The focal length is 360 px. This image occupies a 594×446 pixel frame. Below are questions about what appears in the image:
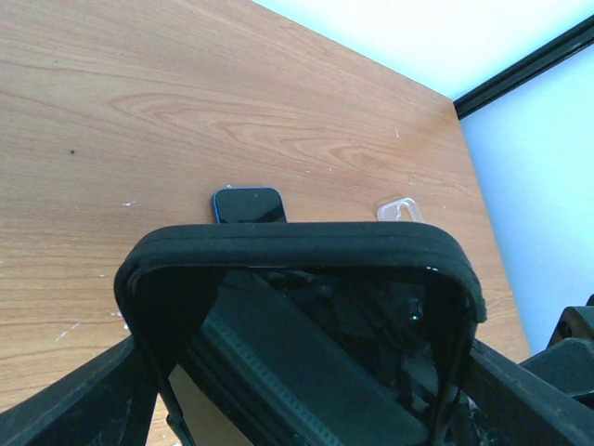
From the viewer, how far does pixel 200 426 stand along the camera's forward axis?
0.322 feet

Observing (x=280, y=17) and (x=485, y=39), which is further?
(x=485, y=39)

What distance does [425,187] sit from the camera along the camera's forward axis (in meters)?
0.535

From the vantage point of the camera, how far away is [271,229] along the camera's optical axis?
0.074 meters

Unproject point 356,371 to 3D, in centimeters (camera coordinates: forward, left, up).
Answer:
(8.2, -1.4, -3.3)

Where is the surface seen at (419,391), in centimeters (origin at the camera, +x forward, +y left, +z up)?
(8.1, -2.8, -3.8)

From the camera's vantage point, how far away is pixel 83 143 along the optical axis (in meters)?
0.270

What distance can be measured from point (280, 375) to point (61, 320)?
0.671 ft

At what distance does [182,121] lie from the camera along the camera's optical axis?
32.8cm

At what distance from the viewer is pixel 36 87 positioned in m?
0.264

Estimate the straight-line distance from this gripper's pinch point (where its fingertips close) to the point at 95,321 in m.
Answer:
0.197

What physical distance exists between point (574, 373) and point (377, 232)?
0.299 feet

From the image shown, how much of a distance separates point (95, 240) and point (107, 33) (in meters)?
0.187

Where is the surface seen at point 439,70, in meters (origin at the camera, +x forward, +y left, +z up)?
(0.623, -0.251, 0.266)

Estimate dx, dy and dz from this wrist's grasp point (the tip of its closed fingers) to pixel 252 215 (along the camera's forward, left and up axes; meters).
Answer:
(0.234, 0.039, 0.043)

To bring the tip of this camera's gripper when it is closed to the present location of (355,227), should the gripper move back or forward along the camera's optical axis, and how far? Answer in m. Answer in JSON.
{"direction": "back", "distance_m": 0.024}

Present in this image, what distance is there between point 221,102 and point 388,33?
31.4cm

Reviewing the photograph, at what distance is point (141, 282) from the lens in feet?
0.237

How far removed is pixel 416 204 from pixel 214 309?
1.518ft

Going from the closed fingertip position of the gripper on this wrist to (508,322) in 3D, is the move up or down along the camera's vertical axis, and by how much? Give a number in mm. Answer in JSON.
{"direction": "down", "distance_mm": 115}

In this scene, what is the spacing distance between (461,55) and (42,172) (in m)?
0.616

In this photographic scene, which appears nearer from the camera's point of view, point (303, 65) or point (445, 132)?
point (303, 65)

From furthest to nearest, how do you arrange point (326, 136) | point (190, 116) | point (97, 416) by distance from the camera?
point (326, 136) > point (190, 116) > point (97, 416)

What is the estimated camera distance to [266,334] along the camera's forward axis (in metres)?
0.083

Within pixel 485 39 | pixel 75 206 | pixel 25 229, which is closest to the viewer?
pixel 25 229

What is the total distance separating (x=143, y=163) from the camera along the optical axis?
11.54 inches
